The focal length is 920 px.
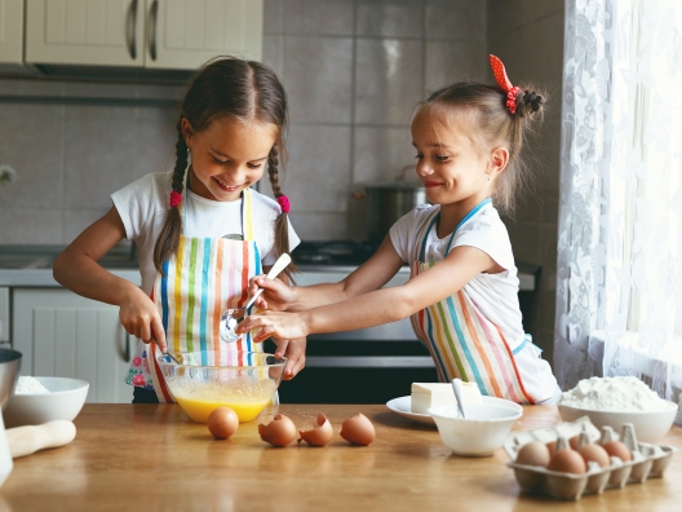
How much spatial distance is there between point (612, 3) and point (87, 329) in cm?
153

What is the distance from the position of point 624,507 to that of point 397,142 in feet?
7.13

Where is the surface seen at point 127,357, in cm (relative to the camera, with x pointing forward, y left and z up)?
(246, 58, -27)

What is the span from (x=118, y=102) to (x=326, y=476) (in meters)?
2.10

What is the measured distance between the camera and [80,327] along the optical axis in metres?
2.43

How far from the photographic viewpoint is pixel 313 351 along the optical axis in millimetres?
2501

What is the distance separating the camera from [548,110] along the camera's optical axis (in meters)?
2.49

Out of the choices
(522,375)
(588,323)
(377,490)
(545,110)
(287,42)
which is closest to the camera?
(377,490)

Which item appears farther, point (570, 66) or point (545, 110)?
point (545, 110)

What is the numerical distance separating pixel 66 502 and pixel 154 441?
0.83ft

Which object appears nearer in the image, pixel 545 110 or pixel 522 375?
pixel 522 375

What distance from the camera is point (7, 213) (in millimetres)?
2905

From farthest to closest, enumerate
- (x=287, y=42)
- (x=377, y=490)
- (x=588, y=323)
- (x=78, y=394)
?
1. (x=287, y=42)
2. (x=588, y=323)
3. (x=78, y=394)
4. (x=377, y=490)

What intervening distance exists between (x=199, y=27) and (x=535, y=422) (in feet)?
5.57

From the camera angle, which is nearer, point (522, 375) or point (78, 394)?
point (78, 394)

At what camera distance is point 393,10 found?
3.04m

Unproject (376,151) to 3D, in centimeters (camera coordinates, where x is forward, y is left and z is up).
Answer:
(306, -12, 35)

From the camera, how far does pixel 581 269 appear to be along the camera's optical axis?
2.05m

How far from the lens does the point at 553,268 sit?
2.46 metres

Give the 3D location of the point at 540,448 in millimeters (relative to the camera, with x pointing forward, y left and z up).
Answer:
(1040, -226, -217)

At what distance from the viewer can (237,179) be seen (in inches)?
59.9

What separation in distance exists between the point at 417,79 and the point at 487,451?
2081 millimetres

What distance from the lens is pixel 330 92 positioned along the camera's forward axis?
3031mm
